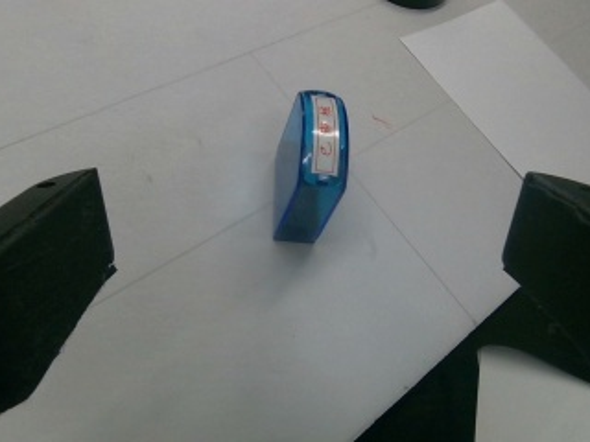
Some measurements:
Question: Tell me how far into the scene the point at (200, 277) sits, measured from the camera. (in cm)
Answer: 17.9 centimeters

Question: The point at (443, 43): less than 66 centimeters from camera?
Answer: yes

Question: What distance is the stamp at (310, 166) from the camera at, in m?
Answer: 0.150 meters

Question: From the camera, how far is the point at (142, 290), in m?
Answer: 0.171 meters

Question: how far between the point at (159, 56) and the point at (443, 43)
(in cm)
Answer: 19.2 centimeters

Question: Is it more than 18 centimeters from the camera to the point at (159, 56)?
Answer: yes

